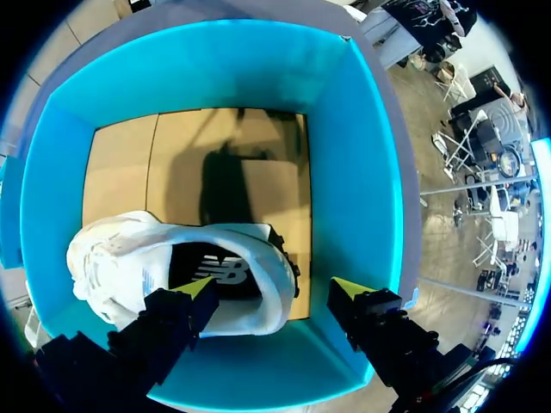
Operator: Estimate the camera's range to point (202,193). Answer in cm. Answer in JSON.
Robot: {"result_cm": 20.4}
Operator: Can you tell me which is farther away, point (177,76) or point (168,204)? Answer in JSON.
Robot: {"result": "point (168,204)"}
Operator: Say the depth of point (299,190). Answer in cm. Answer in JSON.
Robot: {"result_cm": 22.2}
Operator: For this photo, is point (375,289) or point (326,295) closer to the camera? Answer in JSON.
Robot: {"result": "point (375,289)"}
